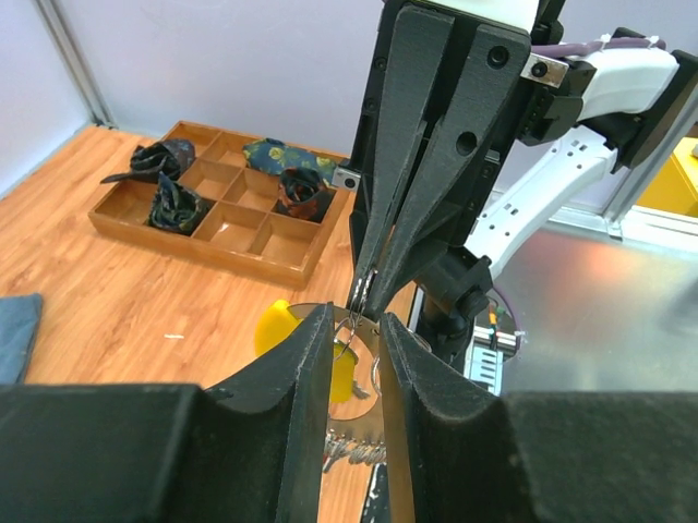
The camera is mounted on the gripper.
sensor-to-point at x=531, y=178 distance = 0.479 m.
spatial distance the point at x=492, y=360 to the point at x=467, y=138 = 0.457 m.
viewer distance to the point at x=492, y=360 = 0.565 m.
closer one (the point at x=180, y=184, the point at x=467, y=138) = The point at x=467, y=138.
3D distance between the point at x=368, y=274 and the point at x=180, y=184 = 0.558 m.
